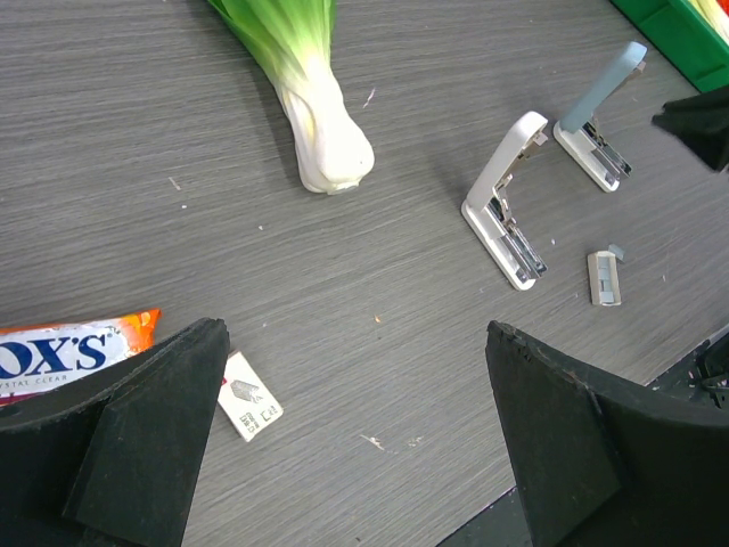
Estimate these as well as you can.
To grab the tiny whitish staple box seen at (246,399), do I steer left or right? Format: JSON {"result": "left"}
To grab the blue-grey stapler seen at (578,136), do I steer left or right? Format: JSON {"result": "right"}
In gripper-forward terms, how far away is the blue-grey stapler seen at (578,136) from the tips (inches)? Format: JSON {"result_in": 13.6}
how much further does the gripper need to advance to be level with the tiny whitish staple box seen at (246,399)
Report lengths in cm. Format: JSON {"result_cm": 4.8}
